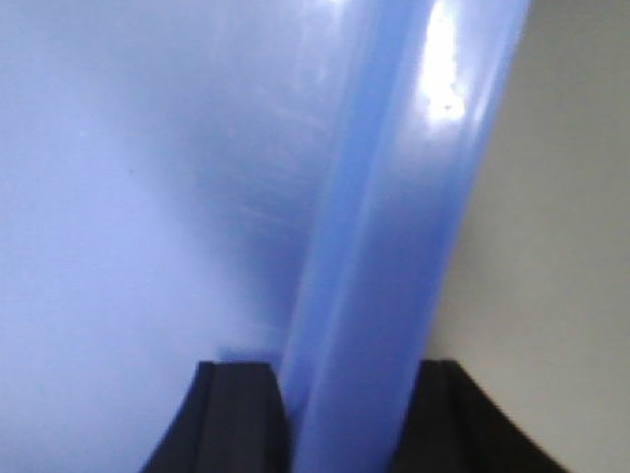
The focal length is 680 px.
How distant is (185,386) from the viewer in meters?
0.144

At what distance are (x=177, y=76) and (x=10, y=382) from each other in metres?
0.073

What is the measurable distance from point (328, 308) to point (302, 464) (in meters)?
0.022

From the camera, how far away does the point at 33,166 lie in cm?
13.1

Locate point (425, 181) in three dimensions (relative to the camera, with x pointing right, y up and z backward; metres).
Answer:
(0.015, 0.007, -0.091)

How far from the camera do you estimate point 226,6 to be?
0.122m

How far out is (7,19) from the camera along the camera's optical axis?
125 mm

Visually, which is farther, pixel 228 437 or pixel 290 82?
pixel 290 82

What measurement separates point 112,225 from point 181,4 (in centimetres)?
4.4

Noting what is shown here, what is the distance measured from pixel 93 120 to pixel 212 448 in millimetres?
72

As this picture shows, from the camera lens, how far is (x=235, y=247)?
0.135 meters

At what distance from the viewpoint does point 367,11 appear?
0.117 metres

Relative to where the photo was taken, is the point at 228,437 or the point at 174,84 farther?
the point at 174,84

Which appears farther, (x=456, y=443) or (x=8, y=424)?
(x=8, y=424)

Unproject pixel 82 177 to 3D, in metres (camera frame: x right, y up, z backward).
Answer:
(-0.045, 0.011, -0.132)

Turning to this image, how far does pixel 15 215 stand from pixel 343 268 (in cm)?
7.2

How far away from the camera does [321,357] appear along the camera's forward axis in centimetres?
9.4

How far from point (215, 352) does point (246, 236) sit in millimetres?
26

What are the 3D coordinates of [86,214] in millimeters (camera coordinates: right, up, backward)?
(-45, 4, -133)

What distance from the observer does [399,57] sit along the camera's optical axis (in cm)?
9.7

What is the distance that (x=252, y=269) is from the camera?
0.136 m
